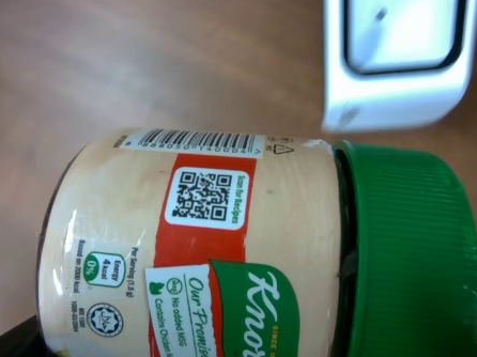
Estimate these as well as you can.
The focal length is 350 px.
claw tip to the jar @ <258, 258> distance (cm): 4
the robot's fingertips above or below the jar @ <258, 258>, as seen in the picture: below
